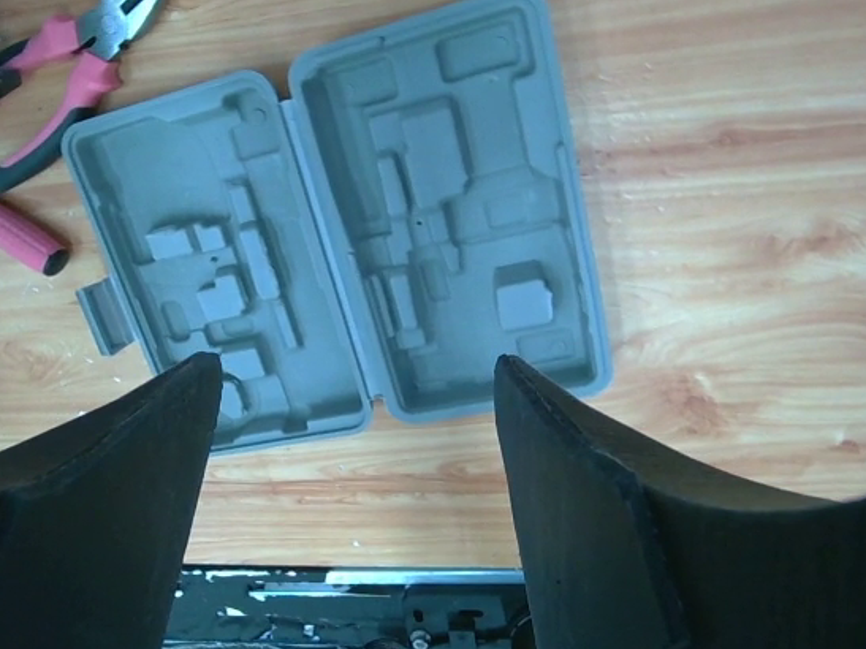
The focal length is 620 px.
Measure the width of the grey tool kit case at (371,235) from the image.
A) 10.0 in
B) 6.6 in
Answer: A
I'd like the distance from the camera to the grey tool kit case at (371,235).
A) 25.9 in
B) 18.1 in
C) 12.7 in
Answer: C
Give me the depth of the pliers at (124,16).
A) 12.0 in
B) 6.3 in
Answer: A
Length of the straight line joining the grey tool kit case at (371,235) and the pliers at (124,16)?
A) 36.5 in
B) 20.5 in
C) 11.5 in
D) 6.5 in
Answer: D
